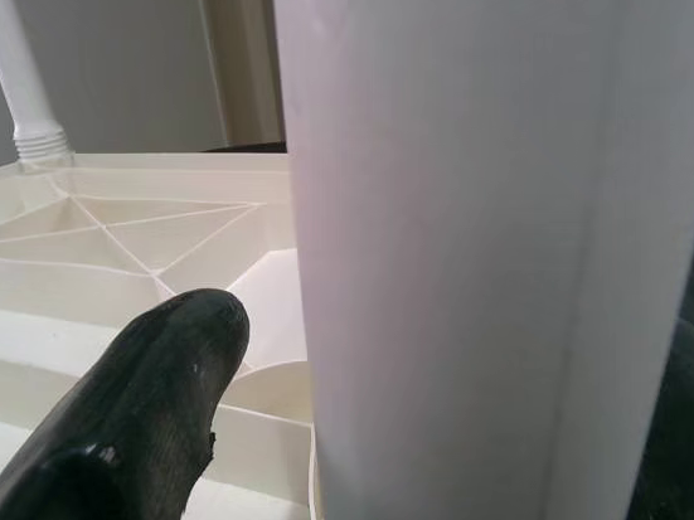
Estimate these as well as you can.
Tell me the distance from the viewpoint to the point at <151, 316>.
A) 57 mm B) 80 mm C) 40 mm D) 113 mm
B
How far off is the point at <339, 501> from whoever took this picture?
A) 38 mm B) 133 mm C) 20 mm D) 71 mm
D
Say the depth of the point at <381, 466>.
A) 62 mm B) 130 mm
A
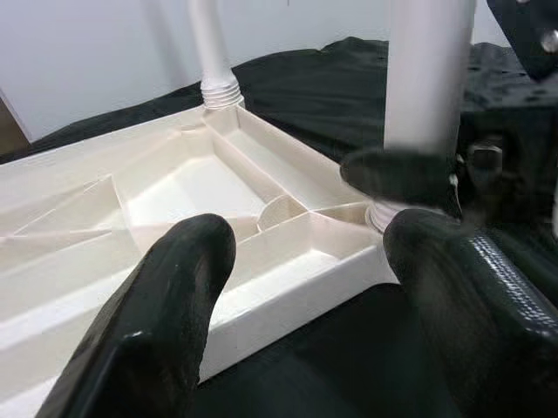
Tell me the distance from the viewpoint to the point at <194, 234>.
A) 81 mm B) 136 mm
A
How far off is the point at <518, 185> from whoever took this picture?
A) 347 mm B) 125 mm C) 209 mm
B
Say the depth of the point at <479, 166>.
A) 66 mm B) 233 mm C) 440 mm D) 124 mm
D
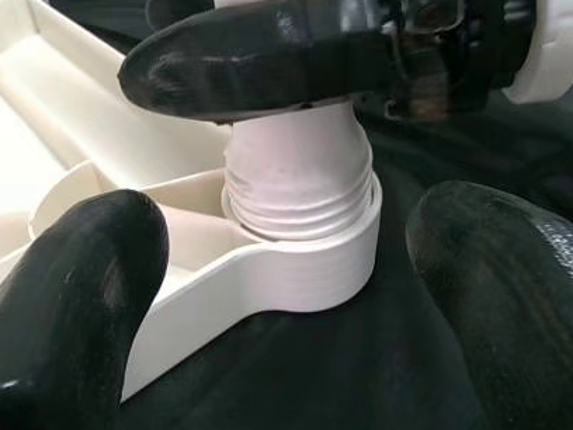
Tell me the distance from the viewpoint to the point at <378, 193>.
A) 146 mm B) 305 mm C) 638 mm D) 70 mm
A
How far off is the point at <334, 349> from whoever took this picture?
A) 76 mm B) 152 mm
B
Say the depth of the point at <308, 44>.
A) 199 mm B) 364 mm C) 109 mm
C
